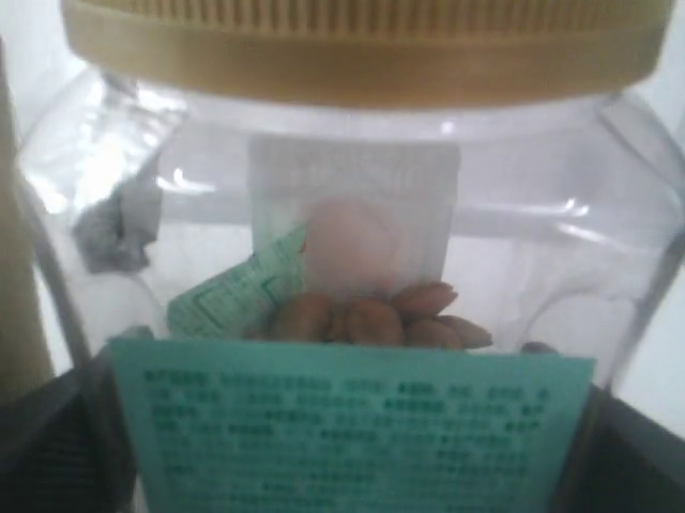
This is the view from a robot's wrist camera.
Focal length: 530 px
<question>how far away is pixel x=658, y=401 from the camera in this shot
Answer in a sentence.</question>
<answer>From the lens, pixel x=658, y=401 is about 34.7 centimetres away.</answer>
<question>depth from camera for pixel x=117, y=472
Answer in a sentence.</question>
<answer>The distance from the camera to pixel x=117, y=472 is 9.6 centimetres.</answer>
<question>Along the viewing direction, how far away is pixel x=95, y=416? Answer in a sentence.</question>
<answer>The distance between the lens and pixel x=95, y=416 is 8.9 centimetres.</answer>
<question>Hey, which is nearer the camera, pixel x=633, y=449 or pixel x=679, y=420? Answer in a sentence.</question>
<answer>Checking pixel x=633, y=449 against pixel x=679, y=420, the one with less depth is pixel x=633, y=449.</answer>
